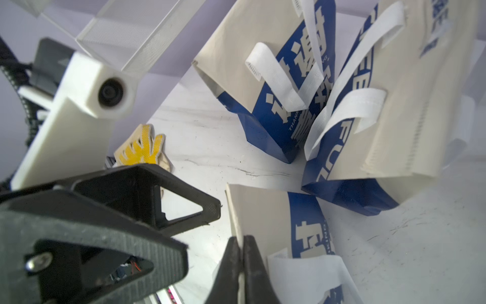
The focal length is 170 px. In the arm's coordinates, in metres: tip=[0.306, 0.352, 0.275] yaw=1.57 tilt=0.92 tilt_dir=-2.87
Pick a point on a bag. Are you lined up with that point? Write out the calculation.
Bag: pixel (375, 157)
Where the gripper would land if it went straight down: (287, 233)
Error right in the picture: about 0.076 m
Error up in the picture: about 0.042 m
Picture right, in the arm's axes = (cos(yaw), sin(yaw)) = (cos(1.57), sin(1.57)) = (0.001, 1.000)
Picture up, in the arm's axes = (-sin(yaw), cos(yaw)) = (-1.000, 0.001)
Move = error right * picture right + error up * picture up = 0.076 * (0.001, 1.000) + 0.042 * (-1.000, 0.001) = (-0.042, 0.076) m
Target = tip + move = (0.306, 0.352) + (-0.042, 0.076) = (0.264, 0.428) m
Distance to move = sqrt((-0.042)^2 + 0.076^2) = 0.087 m
Lined up (within 0.02 m)? 0.087 >= 0.02, so no
